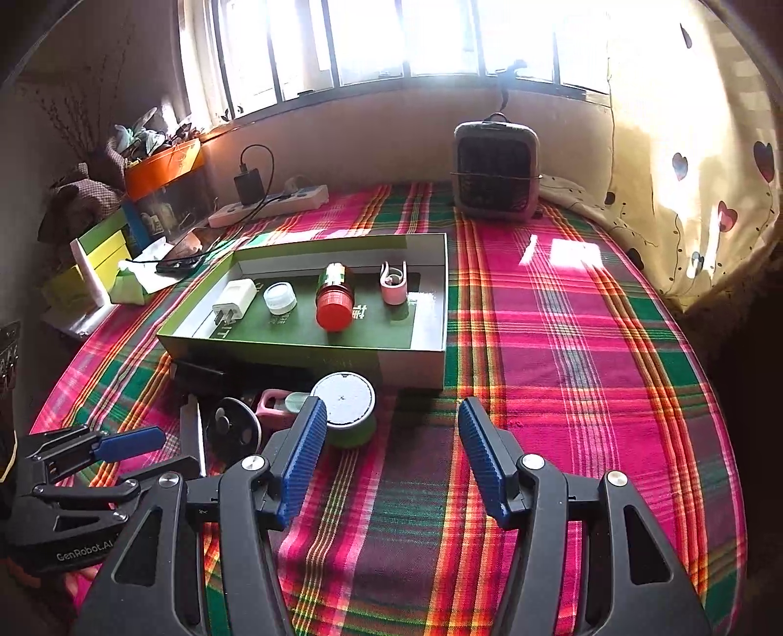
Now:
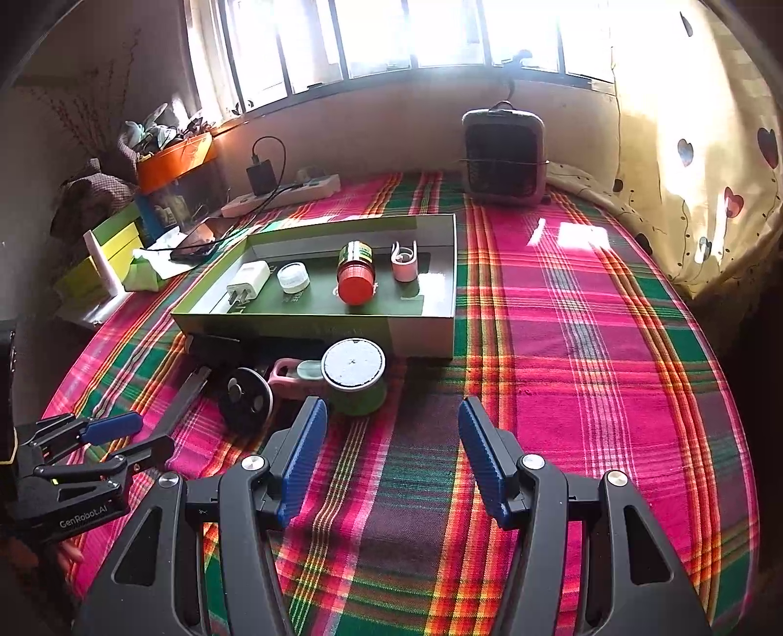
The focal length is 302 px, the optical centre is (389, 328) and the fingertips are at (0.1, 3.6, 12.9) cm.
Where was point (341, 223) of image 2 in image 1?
[328, 241]
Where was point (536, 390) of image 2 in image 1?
[527, 422]
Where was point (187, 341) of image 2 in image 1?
[172, 366]
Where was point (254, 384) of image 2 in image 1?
[241, 417]
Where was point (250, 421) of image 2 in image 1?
[239, 454]
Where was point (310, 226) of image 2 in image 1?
[296, 244]
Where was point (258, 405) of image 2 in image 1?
[246, 438]
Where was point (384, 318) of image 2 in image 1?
[374, 351]
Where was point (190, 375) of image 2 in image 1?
[177, 401]
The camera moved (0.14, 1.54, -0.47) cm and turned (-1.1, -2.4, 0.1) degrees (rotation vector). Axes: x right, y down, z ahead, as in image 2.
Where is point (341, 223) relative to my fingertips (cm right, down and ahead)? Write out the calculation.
Match in image 1: (328, 241)
Lens distortion: too large to triangulate
Estimated depth ≈ 29.5 cm
Right of the camera ≈ -5.0 cm
Down from the camera ≈ -10.8 cm
Offset = (right, down, depth) − fingertips = (-5.0, -10.8, 29.5) − (0.1, 3.6, 12.9) = (-5.1, -14.4, 16.6) cm
Between the fingers? no
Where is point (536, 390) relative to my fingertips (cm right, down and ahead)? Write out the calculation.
Match in image 1: (527, 422)
Lens distortion: too large to triangulate
Estimated depth ≈ 16.1 cm
Right of the camera ≈ 8.7 cm
Down from the camera ≈ 3.7 cm
Offset = (right, down, depth) − fingertips = (8.7, 3.7, 16.1) − (0.1, 3.6, 12.9) = (8.6, 0.1, 3.2) cm
Between the fingers? no
